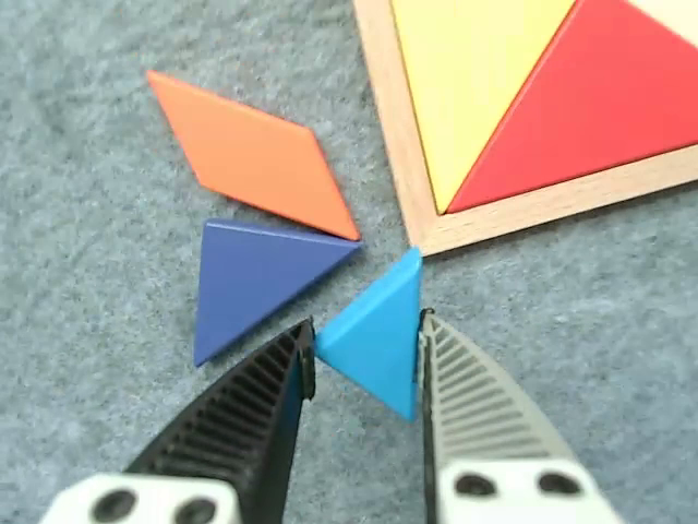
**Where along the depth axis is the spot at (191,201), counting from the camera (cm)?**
15.4

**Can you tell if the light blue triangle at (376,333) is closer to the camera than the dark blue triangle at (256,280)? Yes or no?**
yes

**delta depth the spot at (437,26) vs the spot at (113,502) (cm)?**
5.8

